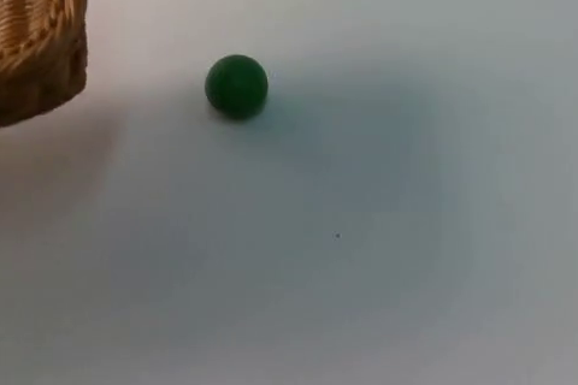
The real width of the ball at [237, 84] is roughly 0.043 m.
